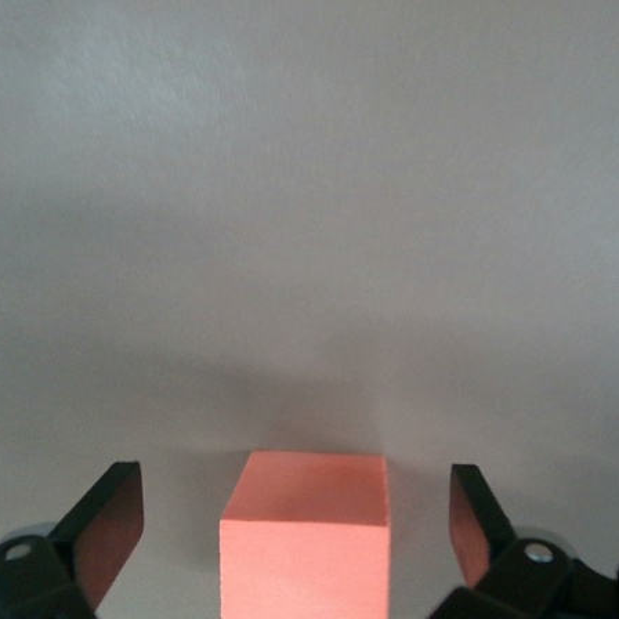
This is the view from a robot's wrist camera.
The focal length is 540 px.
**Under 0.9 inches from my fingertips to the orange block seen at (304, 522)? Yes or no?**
no

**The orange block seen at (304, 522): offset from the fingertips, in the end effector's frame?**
right 0.1 inches, down 0.9 inches and forward 1.0 inches

